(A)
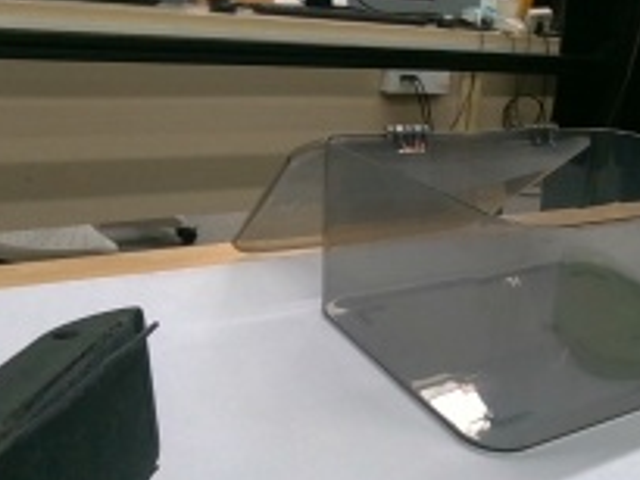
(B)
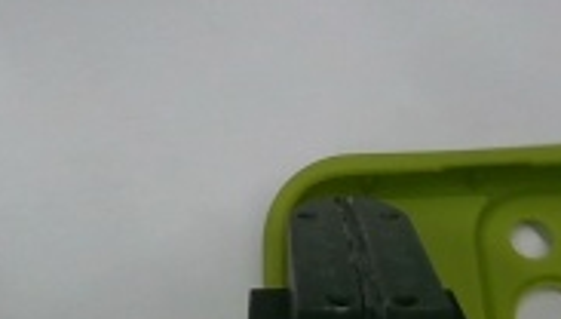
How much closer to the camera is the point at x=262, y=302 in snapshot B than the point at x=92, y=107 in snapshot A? 51.2 inches
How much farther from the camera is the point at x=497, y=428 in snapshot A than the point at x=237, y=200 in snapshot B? 4.9 inches
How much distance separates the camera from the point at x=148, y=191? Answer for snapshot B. 5.2 inches
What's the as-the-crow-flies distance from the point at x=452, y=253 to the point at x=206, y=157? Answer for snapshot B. 2.2 inches
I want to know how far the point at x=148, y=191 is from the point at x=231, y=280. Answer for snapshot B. 1.0 inches
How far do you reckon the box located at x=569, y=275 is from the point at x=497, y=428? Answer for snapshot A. 2.6 inches
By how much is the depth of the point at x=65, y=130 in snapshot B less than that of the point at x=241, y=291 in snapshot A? 10.6 inches
